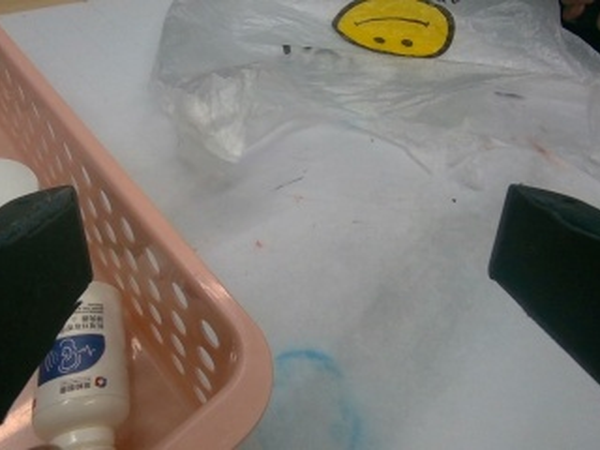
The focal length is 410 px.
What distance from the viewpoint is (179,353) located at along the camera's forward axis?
141 mm

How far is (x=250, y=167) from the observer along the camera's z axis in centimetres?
25.8

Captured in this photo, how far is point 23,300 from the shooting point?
61mm

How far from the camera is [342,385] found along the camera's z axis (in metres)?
0.180

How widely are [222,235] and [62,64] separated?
19.8 cm

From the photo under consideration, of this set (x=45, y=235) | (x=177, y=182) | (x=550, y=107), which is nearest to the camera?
(x=45, y=235)

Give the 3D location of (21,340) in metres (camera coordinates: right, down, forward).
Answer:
(-0.044, 0.018, 0.061)

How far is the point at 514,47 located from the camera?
445 millimetres

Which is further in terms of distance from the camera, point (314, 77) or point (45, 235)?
point (314, 77)

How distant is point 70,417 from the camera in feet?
0.406

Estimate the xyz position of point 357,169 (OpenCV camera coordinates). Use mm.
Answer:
(38, -37, 276)

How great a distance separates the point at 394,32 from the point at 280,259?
313mm

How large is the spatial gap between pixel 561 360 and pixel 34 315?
23.5cm

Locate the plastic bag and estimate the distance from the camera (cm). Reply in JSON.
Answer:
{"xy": [398, 83], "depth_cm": 35.9}

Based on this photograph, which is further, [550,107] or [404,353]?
[550,107]

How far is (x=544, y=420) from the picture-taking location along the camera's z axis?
0.189 m

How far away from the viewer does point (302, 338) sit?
7.53 inches

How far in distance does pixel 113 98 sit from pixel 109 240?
6.67 inches
